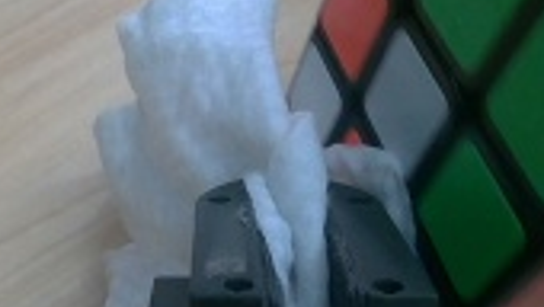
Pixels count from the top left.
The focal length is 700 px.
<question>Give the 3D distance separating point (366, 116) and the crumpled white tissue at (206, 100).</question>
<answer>approx. 2.4 centimetres</answer>
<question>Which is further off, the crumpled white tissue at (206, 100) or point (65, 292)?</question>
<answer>point (65, 292)</answer>
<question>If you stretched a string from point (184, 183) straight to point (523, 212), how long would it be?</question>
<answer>approx. 5.3 centimetres</answer>
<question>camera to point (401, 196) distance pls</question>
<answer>approx. 8.9 centimetres</answer>
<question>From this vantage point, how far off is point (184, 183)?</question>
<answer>approx. 11.0 centimetres</answer>
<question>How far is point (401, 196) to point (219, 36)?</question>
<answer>approx. 3.7 centimetres</answer>
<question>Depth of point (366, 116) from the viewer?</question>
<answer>approx. 9.7 centimetres</answer>
